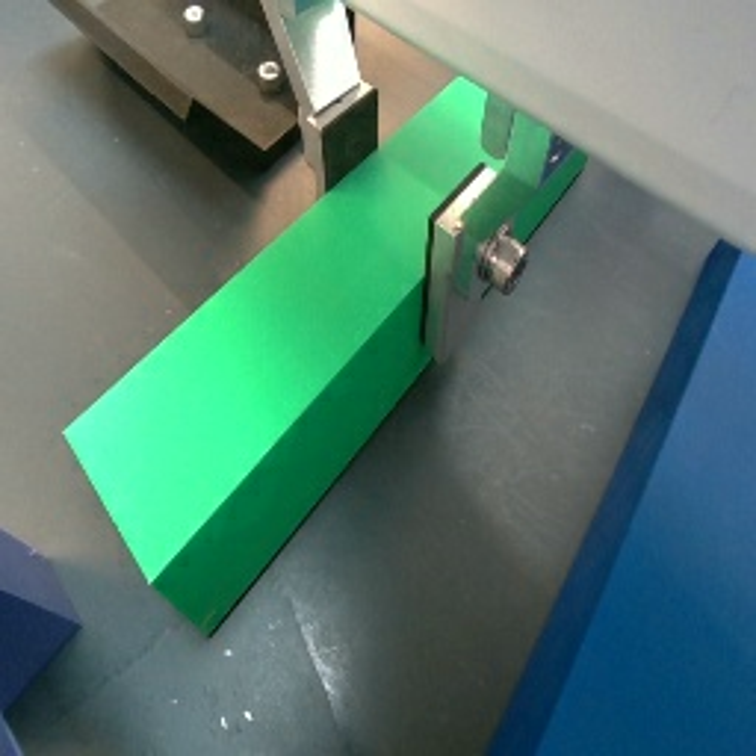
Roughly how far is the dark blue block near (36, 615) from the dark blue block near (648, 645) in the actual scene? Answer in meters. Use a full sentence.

The actual distance between the dark blue block near (36, 615) and the dark blue block near (648, 645) is close to 0.132 metres.

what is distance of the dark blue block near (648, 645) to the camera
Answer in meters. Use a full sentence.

The range from the camera to the dark blue block near (648, 645) is 0.090 metres.

